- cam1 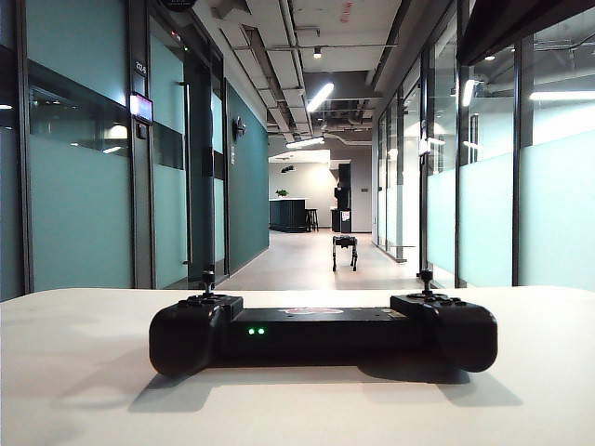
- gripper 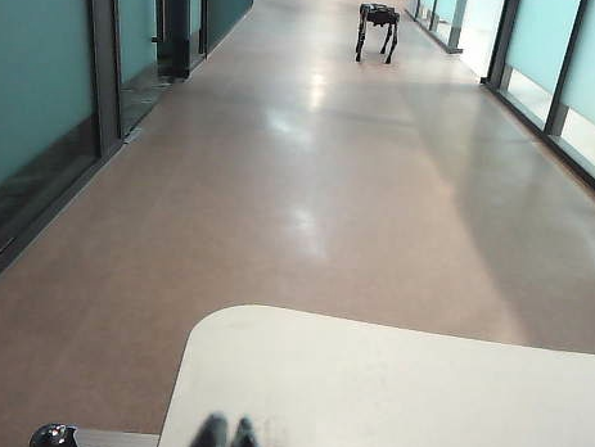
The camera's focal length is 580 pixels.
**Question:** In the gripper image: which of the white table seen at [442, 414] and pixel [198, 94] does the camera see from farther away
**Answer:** pixel [198, 94]

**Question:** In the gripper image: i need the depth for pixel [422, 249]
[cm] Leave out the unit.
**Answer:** 216

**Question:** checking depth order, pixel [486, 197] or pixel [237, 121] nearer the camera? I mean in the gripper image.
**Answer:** pixel [486, 197]

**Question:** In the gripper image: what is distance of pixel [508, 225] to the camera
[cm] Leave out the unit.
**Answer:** 241

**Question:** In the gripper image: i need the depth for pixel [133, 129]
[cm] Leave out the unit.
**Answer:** 304

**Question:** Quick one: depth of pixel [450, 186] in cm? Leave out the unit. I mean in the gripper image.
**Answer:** 273

